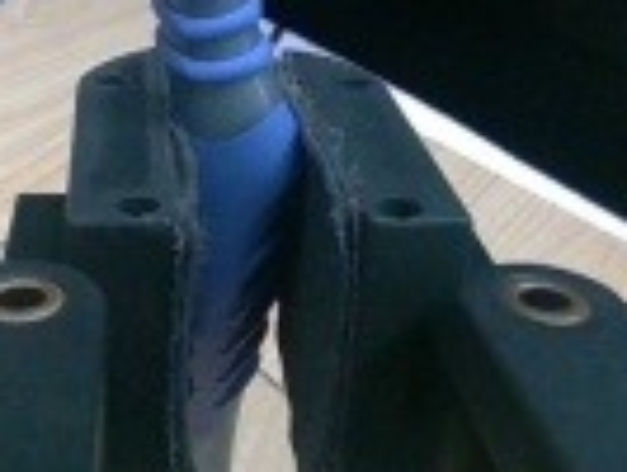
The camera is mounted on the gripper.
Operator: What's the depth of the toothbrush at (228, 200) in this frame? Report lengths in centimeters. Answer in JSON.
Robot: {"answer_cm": 9.4}
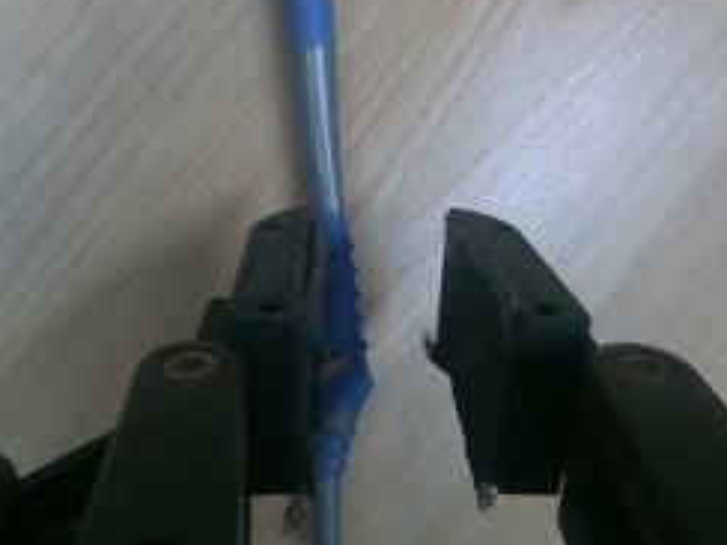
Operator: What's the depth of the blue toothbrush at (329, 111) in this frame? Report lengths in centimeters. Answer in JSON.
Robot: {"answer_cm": 12.4}
